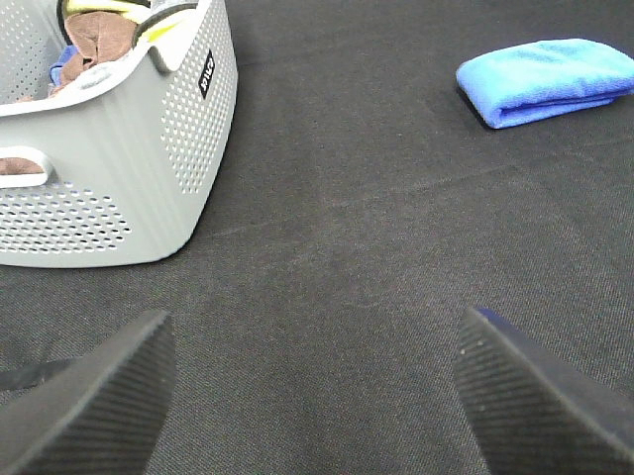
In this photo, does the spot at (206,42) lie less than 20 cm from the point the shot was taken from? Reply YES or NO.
NO
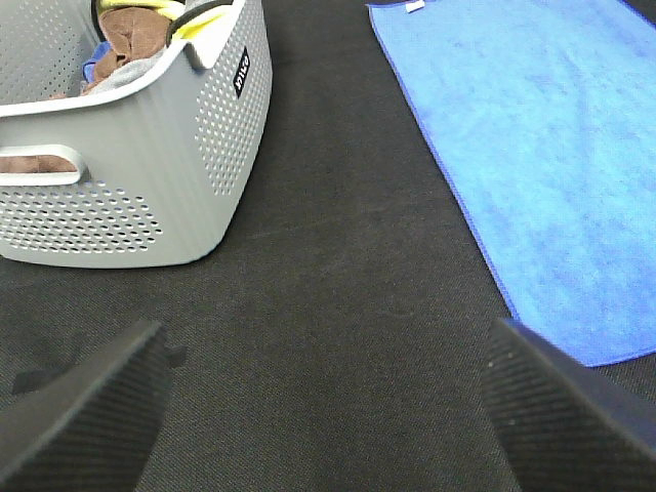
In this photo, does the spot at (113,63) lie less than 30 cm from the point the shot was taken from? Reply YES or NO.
NO
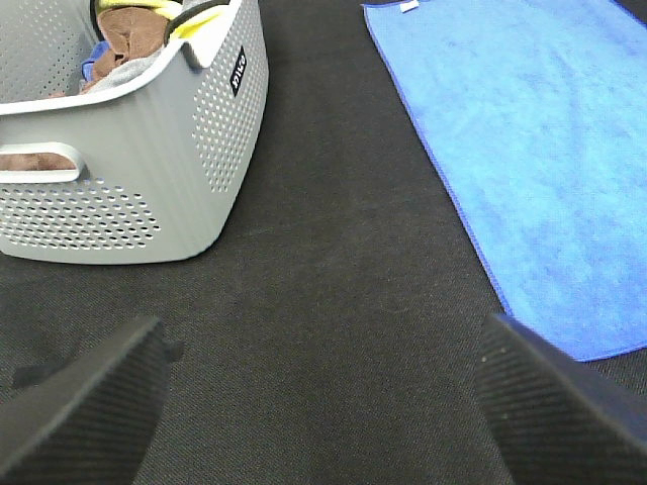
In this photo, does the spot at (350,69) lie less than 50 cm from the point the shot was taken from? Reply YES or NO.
NO
